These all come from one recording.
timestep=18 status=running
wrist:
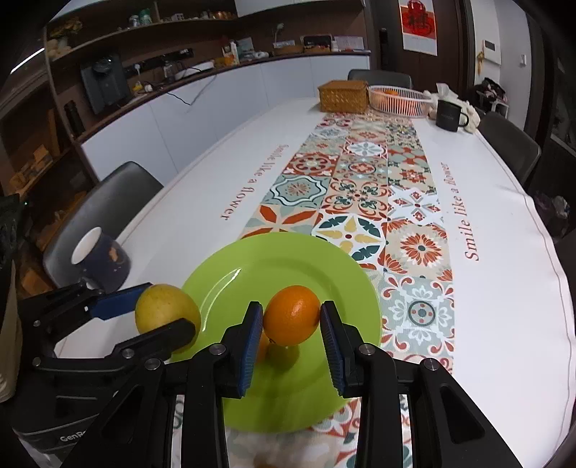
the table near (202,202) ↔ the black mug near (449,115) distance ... 75.0cm
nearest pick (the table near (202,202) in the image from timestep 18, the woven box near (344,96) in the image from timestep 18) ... The table
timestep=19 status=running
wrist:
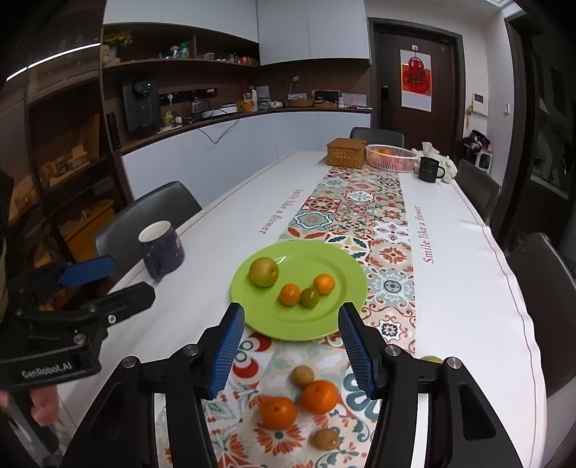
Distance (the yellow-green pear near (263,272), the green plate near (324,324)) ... 12.2cm
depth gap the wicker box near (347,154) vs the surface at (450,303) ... 56.2cm
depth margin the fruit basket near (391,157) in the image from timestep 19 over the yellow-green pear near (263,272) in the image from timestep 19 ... 47.4cm
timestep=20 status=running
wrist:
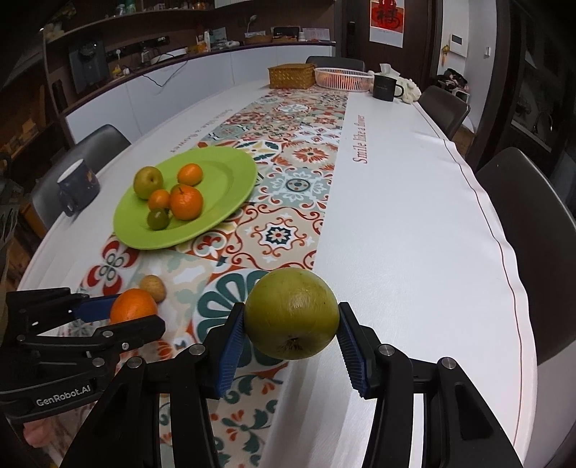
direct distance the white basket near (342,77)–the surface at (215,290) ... 86.3cm
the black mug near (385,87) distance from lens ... 59.1cm
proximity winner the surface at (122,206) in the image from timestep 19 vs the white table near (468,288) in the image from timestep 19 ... The white table near (468,288) in the image from timestep 19
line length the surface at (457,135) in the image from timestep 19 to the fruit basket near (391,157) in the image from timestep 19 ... 160.1cm
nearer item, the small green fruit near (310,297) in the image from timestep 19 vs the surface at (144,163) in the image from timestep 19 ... The small green fruit near (310,297) in the image from timestep 19
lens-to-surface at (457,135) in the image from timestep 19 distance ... 153.6cm
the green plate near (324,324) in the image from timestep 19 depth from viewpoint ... 28.9cm
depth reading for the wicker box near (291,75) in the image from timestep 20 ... 67.0cm
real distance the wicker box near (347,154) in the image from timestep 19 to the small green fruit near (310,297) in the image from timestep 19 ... 75.4cm
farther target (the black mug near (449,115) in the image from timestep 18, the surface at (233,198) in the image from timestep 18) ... The black mug near (449,115) in the image from timestep 18
